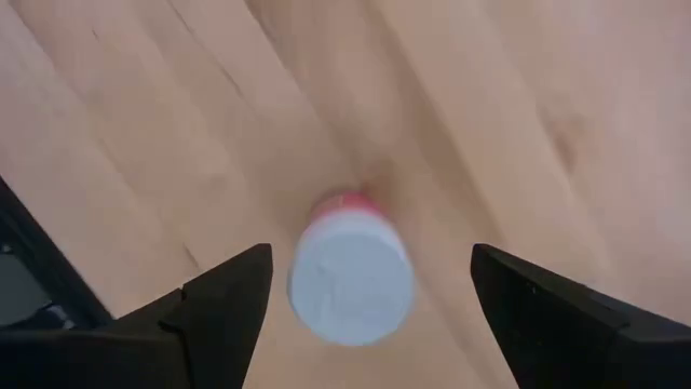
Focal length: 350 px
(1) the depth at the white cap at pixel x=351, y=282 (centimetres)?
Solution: 10.0 cm
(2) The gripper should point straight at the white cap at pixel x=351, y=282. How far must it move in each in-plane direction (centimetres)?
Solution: left: 0.8 cm and down: 0.2 cm
